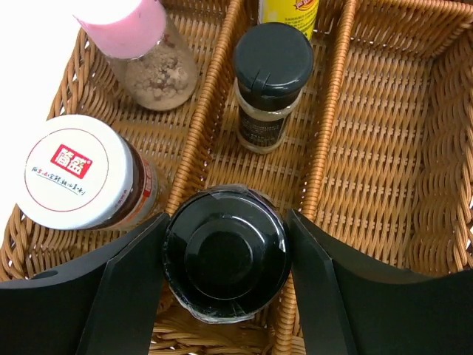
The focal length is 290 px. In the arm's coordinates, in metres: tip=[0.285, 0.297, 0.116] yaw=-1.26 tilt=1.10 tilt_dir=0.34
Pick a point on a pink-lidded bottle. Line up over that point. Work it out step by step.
Pink-lidded bottle: at (150, 57)
Spot straight below the gripper: (228, 217)
Gap right in the picture ≈ -0.051 m
Gap up in the picture ≈ 0.105 m
Picture right, in the arm's axes = (cos(yaw), sin(yaw)) = (cos(-1.26), sin(-1.26)) = (0.306, -0.952)
Picture up, in the arm's axes = (-sin(yaw), cos(yaw)) = (0.952, 0.306)
Move = gap right · picture right + gap up · picture up = -0.051 · (0.306, -0.952) + 0.105 · (0.952, 0.306) = (0.084, 0.081) m
Goal = tip + move = (0.285, 0.297) + (0.084, 0.081) = (0.369, 0.378) m
Distance to move = √(0.084² + 0.081²) = 0.117 m
Lined up before moving (within 0.02 m)? 0.117 ≥ 0.02, so no
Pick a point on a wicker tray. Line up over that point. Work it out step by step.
Wicker tray: at (373, 160)
Spot straight below the gripper: (228, 217)
Gap right in the picture ≈ 0.111 m
Gap up in the picture ≈ 0.052 m
Picture right, in the arm's axes = (cos(yaw), sin(yaw)) = (cos(-1.26), sin(-1.26)) = (0.306, -0.952)
Picture up, in the arm's axes = (-sin(yaw), cos(yaw)) = (0.952, 0.306)
Move = gap right · picture right + gap up · picture up = 0.111 · (0.306, -0.952) + 0.052 · (0.952, 0.306) = (0.083, -0.090) m
Goal = tip + move = (0.285, 0.297) + (0.083, -0.090) = (0.368, 0.207) m
Distance to move = √(0.083² + (-0.090)²) = 0.122 m
Lined up before moving (within 0.02 m)? 0.122 ≥ 0.02, so no
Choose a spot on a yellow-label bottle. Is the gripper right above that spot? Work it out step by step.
Yellow-label bottle: at (298, 14)
Spot straight below the gripper: (228, 217)
Gap right in the picture ≈ 0.044 m
Gap up in the picture ≈ 0.125 m
Picture right, in the arm's axes = (cos(yaw), sin(yaw)) = (cos(-1.26), sin(-1.26)) = (0.306, -0.952)
Picture up, in the arm's axes = (-sin(yaw), cos(yaw)) = (0.952, 0.306)
Move = gap right · picture right + gap up · picture up = 0.044 · (0.306, -0.952) + 0.125 · (0.952, 0.306) = (0.132, -0.004) m
Goal = tip + move = (0.285, 0.297) + (0.132, -0.004) = (0.417, 0.293) m
Distance to move = √(0.132² + (-0.004)²) = 0.132 m
Lined up (within 0.02 m)? 0.132 ≥ 0.02, so no
